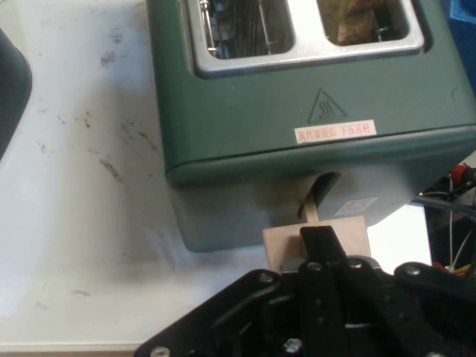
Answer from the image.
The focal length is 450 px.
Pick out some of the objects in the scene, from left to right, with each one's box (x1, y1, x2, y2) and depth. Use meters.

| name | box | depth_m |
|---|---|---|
| dark gray object | [0, 29, 32, 158] | 0.321 |
| green toaster | [148, 0, 476, 251] | 0.167 |

